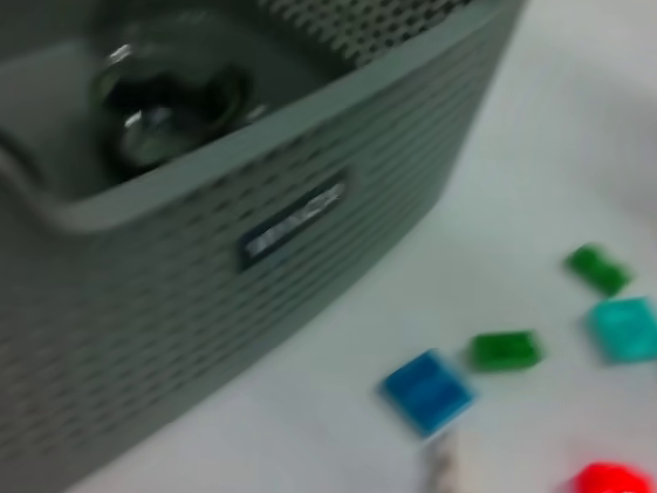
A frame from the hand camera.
true distance point column 581, row 485 to point column 606, row 67 (centimeters): 37.2
point-to-point distance point column 518, row 267–point column 492, row 203 (centimeters): 5.1
point column 492, row 203 observed depth (centimeters): 44.4
more remote of point column 606, row 67 and point column 40, row 330: point column 606, row 67
sensor-to-point column 19, row 123 distance (centimeters): 40.7
camera-nearest of point column 581, row 485 and point column 518, row 267: point column 581, row 485
